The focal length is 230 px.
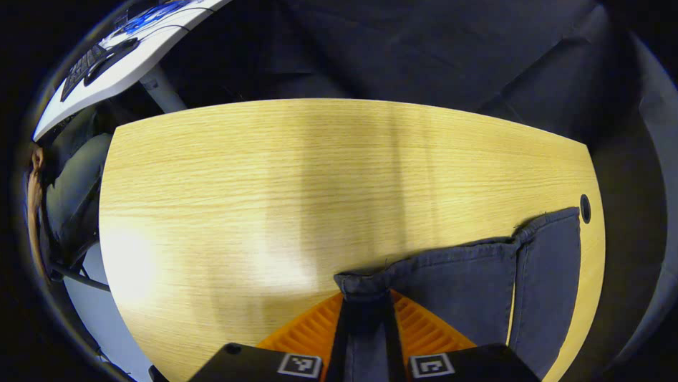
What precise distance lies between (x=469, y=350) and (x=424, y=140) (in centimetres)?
17.4

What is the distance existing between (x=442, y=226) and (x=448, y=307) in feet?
0.252

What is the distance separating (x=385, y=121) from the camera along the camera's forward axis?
0.179 m

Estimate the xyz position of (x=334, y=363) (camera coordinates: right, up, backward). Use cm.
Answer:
(-0.5, -7.5, -6.5)

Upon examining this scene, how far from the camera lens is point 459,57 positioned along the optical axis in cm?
40.3

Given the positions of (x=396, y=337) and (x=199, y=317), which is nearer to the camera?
(x=396, y=337)

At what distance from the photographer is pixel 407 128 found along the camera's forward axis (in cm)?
18.1

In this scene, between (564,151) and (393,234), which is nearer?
(393,234)

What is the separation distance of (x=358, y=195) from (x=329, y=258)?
53 millimetres

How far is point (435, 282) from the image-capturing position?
0.149 meters

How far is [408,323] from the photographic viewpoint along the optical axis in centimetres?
9.2

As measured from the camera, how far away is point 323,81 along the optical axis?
726 millimetres

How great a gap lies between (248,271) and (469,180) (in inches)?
7.68

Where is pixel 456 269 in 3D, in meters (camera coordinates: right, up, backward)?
(0.091, -0.070, -0.154)

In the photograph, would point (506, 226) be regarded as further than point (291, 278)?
Yes

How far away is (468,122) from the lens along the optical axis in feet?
0.648

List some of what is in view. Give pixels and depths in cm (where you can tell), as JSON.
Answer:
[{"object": "keyboard", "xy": [84, 67]}, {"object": "table", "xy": [238, 185], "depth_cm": 14.6}]

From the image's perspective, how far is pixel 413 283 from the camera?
0.482 ft
